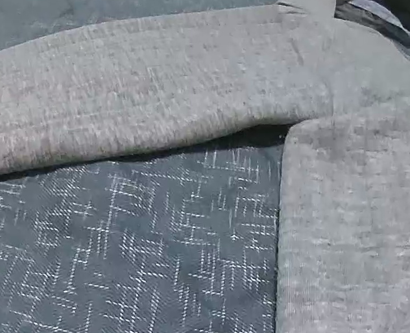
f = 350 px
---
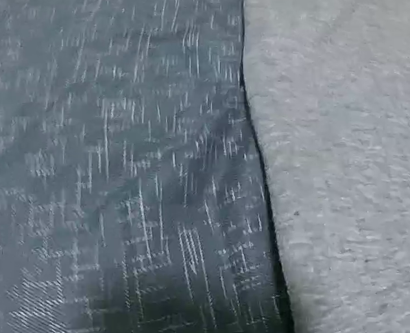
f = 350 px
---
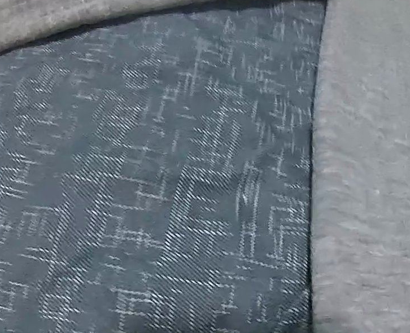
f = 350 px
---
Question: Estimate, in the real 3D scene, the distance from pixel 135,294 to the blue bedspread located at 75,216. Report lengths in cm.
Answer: 4.4 centimeters

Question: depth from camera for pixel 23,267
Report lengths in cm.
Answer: 13.0 centimeters

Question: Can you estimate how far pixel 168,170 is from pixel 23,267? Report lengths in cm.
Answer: 7.7 centimeters

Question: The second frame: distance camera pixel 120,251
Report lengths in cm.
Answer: 14.7 centimeters

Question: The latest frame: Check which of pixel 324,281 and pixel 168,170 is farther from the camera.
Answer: Pixel 168,170

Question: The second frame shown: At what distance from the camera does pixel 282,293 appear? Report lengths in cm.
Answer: 15.1 centimeters

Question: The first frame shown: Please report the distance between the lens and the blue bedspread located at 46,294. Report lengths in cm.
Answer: 14.0 centimeters

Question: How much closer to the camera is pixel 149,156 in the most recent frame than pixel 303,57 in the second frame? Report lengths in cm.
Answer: 5.2 centimeters

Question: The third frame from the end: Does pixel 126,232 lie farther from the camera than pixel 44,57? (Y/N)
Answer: N

